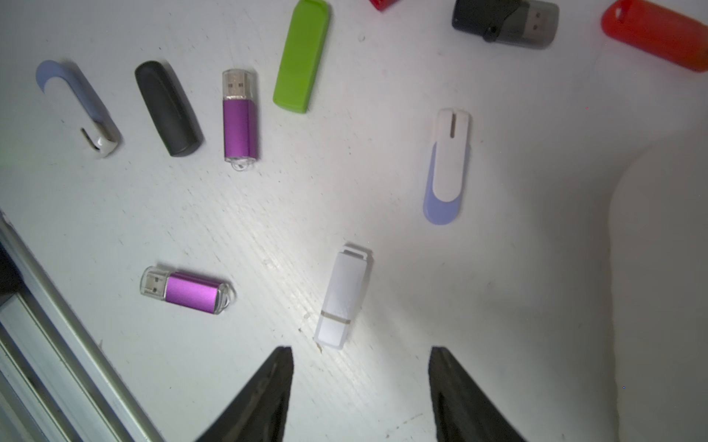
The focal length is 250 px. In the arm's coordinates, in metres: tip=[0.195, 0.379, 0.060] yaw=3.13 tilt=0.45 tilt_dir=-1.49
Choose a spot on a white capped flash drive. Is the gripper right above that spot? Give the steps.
White capped flash drive: at (343, 296)
Going straight down, the gripper lands at: (359, 310)
Error right in the image ~ -0.009 m
Error up in the image ~ 0.008 m
Image right, in the arm's axes = (cos(yaw), sin(yaw)) = (cos(3.13), sin(3.13)) = (-1.000, 0.012)
Image up, in the arm's axes = (-sin(yaw), cos(yaw)) = (-0.012, -1.000)
Move = error right * image right + error up * image up = -0.009 * (-1.000, 0.012) + 0.008 * (-0.012, -1.000) = (0.009, -0.008) m
Target = tip + move = (0.195, 0.379) + (0.009, -0.008) = (0.204, 0.371) m
Length of the move = sqrt(0.009**2 + (-0.008)**2) = 0.012 m
Lined up (within 0.02 m)? 0.012 < 0.02, so yes
